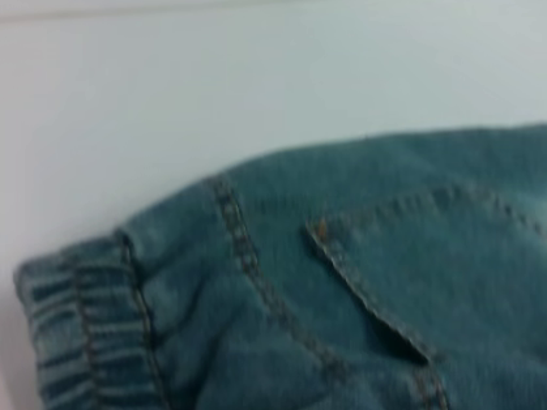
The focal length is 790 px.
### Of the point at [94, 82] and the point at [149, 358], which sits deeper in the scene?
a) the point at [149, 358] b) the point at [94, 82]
b

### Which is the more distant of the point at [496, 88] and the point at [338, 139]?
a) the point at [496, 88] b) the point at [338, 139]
a

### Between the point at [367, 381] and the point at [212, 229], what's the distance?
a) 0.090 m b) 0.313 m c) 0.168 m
a

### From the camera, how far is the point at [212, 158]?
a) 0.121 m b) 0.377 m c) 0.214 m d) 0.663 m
b

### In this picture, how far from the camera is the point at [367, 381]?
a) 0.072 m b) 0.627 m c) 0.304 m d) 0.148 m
c

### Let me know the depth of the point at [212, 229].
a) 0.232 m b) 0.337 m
b

